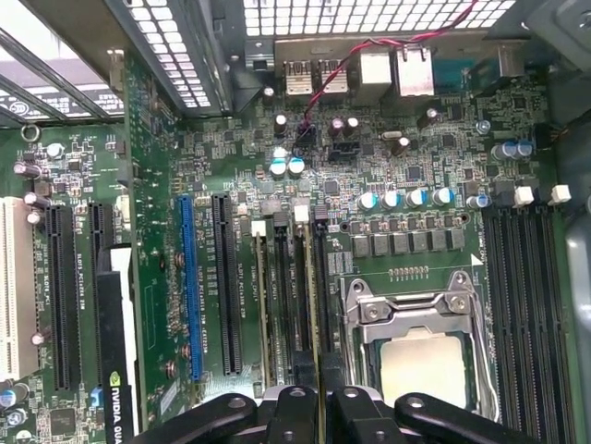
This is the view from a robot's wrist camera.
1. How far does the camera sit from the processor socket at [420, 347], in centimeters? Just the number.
18.7
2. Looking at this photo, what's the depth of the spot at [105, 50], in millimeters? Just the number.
123
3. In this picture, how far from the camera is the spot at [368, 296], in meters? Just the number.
0.191
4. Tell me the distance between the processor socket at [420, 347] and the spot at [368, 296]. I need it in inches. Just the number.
1.4
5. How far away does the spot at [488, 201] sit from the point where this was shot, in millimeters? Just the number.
196
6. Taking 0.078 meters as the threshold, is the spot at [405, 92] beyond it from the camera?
yes
